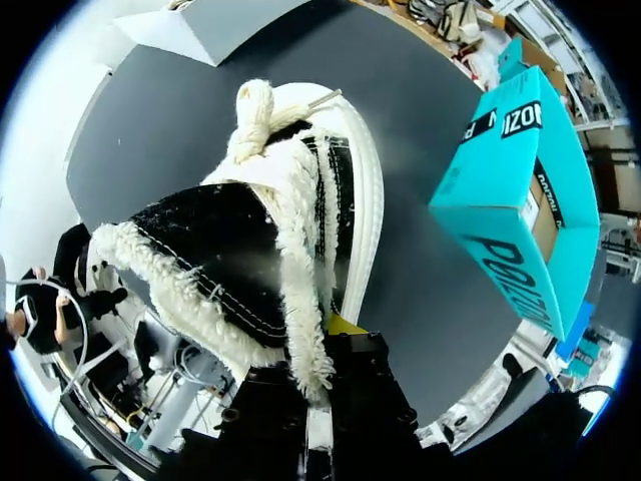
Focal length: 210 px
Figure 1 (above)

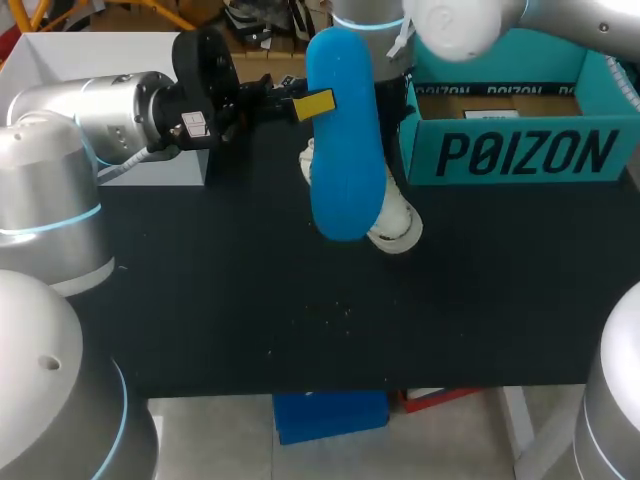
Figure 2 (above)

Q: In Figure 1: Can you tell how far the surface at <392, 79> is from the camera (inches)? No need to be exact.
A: Roughly 9 inches.
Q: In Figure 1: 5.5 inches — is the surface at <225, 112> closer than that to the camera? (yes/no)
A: No
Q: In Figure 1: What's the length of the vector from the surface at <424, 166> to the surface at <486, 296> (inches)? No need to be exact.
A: That's roughly 10 inches.
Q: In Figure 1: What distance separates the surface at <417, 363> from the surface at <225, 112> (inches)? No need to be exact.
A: I get 20 inches.
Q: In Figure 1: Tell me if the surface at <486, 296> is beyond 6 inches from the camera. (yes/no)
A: Yes
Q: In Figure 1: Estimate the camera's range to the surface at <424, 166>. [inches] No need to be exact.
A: The depth is 10 inches.
